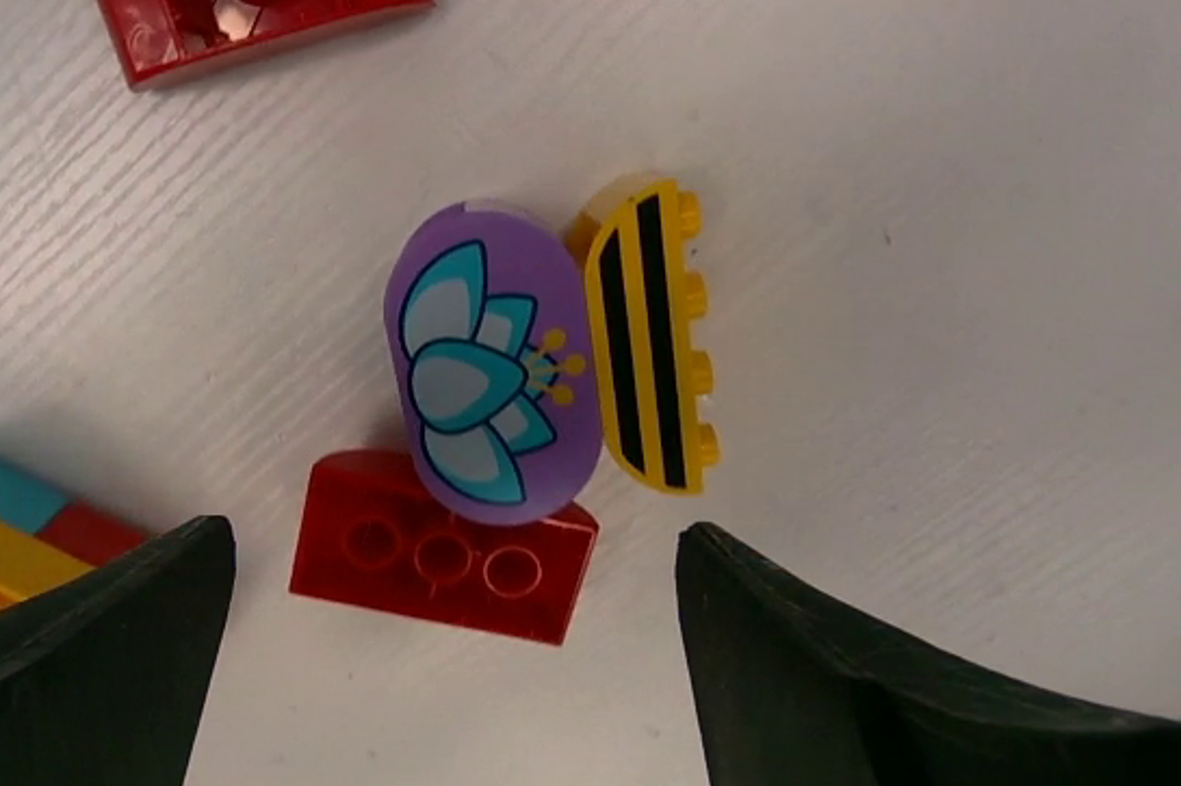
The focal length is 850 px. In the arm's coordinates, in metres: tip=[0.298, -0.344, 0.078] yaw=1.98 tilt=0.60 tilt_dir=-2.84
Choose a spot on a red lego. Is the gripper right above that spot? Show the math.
Red lego: at (384, 548)
Spot straight below the gripper: (444, 493)
Error right in the image ≈ -0.013 m
Error up in the image ≈ -0.017 m
Image right, in the arm's axes = (cos(yaw), sin(yaw)) = (cos(1.98), sin(1.98)) = (-0.398, 0.917)
Image up, in the arm's axes = (-sin(yaw), cos(yaw)) = (-0.917, -0.398)
Move = error right · image right + error up · image up = -0.013 · (-0.398, 0.917) + (-0.017) · (-0.917, -0.398) = (0.021, -0.005) m
Target = tip + move = (0.298, -0.344) + (0.021, -0.005) = (0.319, -0.349) m
Distance to move = √(0.021² + (-0.005)²) = 0.022 m
Lined up (within 0.02 m)? 0.022 ≥ 0.02, so no
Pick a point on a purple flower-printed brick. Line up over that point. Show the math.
Purple flower-printed brick: at (484, 293)
Spot straight below the gripper: (444, 493)
Error right in the image ≈ 0.008 m
Error up in the image ≈ 0.040 m
Image right, in the arm's axes = (cos(yaw), sin(yaw)) = (cos(1.98), sin(1.98)) = (-0.398, 0.917)
Image up, in the arm's axes = (-sin(yaw), cos(yaw)) = (-0.917, -0.398)
Move = error right · image right + error up · image up = 0.008 · (-0.398, 0.917) + 0.040 · (-0.917, -0.398) = (-0.040, -0.009) m
Target = tip + move = (0.298, -0.344) + (-0.040, -0.009) = (0.258, -0.353) m
Distance to move = √((-0.040)² + (-0.009)²) = 0.041 m
Lined up already (within 0.02 m)? 0.041 ≥ 0.02, so no
